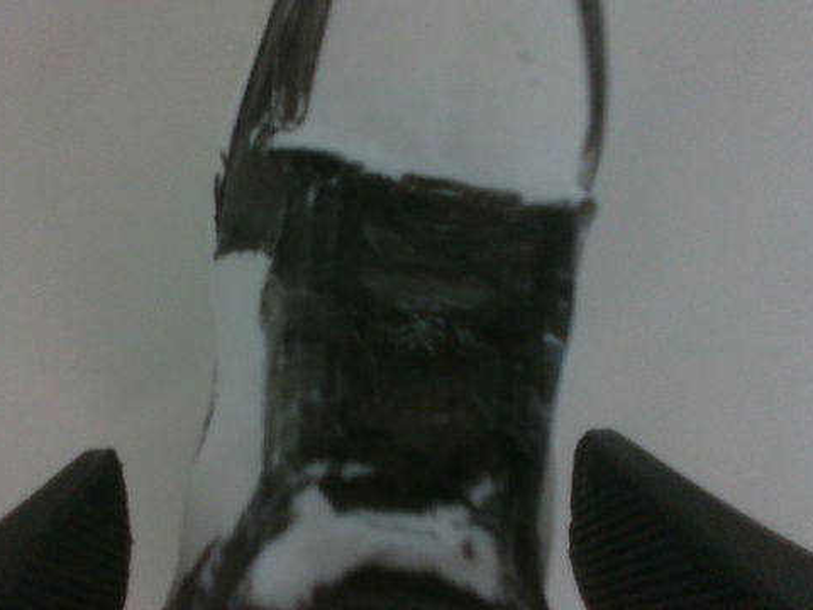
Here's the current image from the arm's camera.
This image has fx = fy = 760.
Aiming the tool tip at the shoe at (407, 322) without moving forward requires 0.3 centimeters to the right and 3.8 centimeters up.
